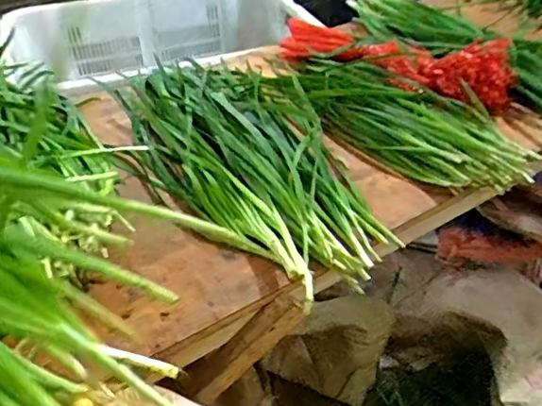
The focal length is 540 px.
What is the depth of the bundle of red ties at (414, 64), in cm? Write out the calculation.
Opposite edges: (280, 55), (516, 77)
Real size ≈ 33.0 cm
Apparent size = √((516 - 280)² + (77 - 55)²) = 237 px
Depth = focal length × real size / apparent size = 540 × 33.0 / 237 = 75.2 cm
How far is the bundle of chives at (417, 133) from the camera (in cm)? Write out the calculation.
Opposite edges: (301, 85), (529, 175)
Real size ≈ 30.9 cm
Apparent size = √((529 - 301)² + (175 - 85)²) = 245 px
Depth = focal length × real size / apparent size = 540 × 30.9 / 245 = 68.1 cm
